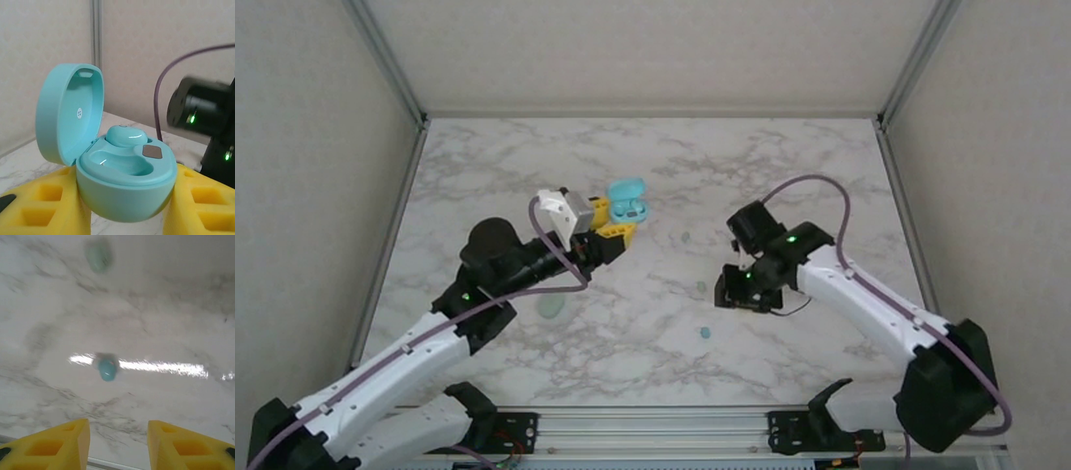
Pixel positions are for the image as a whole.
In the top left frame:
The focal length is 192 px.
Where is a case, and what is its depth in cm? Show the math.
Pixel: (126, 181)
Opposite edges: (44, 82), (159, 211)
Span in pixels = sqrt((159 - 44)^2 + (211 - 82)^2) = 173 px
Physical span: about 5.7 cm
Depth = focal length * physical span / span in pixels = 192 * 5.7 / 173 = 6.3 cm
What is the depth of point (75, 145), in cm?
9.0
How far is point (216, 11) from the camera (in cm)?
57.7
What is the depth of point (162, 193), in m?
0.06
